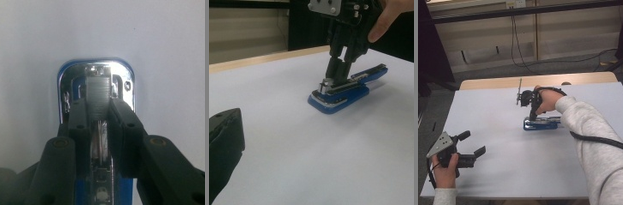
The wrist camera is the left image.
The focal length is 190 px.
I want to know how far the grey staple strip @ (96, 99) is from the camera. 103 mm.
I want the one farther from the camera, the point at (18, 132) or the point at (87, 189). The point at (18, 132).
What's the straight distance from the point at (177, 86) over to the grey staple strip @ (96, 99)? 78 mm.
Straight-line distance, the point at (36, 130) to the point at (87, 189)? 65 mm.
Give me the depth of the point at (139, 63). 147 mm.
I want to know how far the point at (177, 86) is from the camera. 151 mm.
For this image, determine the depth of the point at (36, 130). 145 mm.
What's the depth of the point at (33, 23) in this frame? 136 mm.
